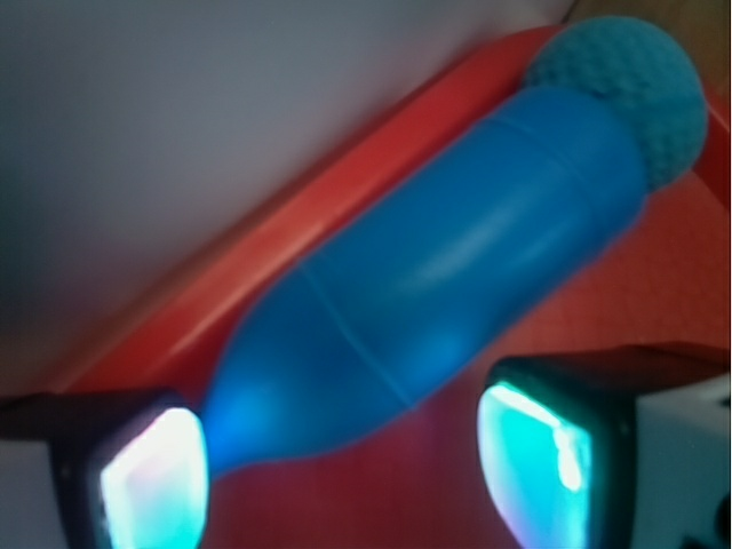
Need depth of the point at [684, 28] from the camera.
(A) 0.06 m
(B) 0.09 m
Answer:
(B)
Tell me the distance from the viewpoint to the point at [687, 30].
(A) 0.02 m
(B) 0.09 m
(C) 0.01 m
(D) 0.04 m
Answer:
(B)
